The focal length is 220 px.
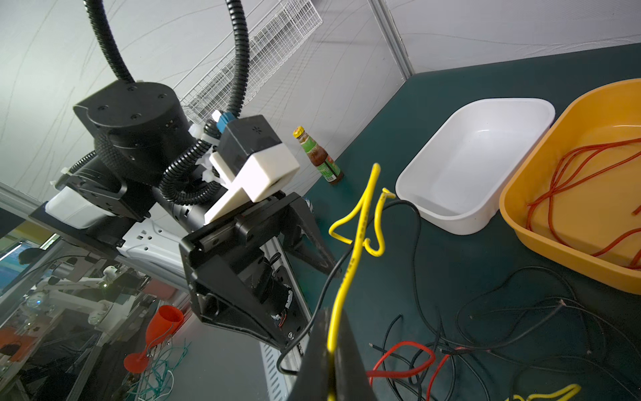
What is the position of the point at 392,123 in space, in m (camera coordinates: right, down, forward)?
(0.193, -0.207, 0.710)

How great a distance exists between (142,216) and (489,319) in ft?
1.379

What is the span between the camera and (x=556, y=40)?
1.547 ft

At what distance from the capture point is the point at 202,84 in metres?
0.587

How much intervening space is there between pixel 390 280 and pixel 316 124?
0.538m

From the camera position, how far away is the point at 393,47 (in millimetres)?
795

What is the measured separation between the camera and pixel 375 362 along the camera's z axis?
13.09 inches

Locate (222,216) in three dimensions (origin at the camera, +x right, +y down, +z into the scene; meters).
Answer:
(-0.092, 0.018, 0.189)

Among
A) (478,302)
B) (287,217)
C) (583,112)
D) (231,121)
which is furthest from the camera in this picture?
(583,112)

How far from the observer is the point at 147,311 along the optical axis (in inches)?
42.90

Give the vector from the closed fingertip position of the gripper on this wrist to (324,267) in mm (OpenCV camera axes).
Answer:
(-6, 20, 132)

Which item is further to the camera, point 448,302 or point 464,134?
point 464,134

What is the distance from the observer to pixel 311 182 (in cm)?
81.6

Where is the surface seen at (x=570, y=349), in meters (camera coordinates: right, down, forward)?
(0.245, 0.150, 0.230)

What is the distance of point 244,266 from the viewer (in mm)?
218

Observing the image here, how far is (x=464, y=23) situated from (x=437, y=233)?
0.541 meters

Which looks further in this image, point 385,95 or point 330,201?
point 385,95

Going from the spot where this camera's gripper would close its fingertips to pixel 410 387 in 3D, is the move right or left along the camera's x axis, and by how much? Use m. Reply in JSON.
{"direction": "right", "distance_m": 0.102}

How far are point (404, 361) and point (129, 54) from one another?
80.1 cm

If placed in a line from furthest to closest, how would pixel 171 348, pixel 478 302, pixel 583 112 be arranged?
pixel 171 348 → pixel 583 112 → pixel 478 302

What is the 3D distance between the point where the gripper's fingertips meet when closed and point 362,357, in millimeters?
318

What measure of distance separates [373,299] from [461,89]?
0.558 m

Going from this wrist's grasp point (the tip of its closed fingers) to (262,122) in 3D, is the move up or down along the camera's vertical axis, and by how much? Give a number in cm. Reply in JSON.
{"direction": "up", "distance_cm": 9.5}

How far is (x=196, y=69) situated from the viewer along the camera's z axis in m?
0.583

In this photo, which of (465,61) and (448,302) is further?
(465,61)

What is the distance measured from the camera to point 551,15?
0.448 meters

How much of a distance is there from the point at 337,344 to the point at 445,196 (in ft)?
1.373
